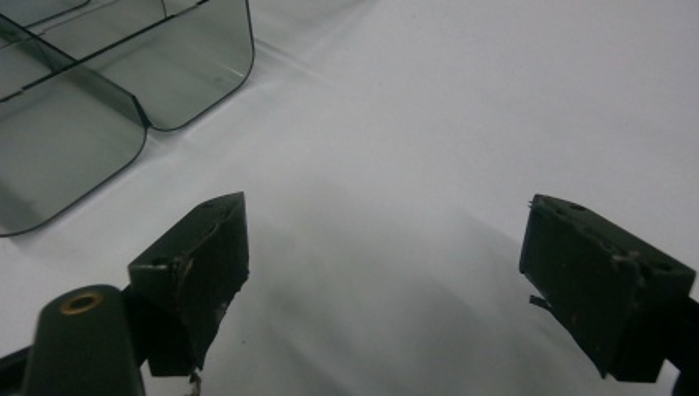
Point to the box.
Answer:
[106, 91]

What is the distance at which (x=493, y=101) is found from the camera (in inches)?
7.03

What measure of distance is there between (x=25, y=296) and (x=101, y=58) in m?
0.121

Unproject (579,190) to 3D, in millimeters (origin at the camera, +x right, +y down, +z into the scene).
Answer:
(97, -4, 149)

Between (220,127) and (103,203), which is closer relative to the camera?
(103,203)

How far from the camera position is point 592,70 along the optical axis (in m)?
0.201

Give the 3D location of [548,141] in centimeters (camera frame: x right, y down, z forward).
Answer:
(9.3, -2.7, 16.5)

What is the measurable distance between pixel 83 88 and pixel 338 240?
0.138 m

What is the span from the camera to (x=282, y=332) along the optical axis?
4.25 inches

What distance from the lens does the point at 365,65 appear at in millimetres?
189

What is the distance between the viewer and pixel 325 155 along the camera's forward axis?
5.91 inches

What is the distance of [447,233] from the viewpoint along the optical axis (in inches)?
5.20

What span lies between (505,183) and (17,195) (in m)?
0.184

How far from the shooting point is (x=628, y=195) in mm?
149

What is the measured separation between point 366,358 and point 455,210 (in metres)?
0.065

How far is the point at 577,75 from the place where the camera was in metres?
0.198

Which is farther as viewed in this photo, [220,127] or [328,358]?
[220,127]
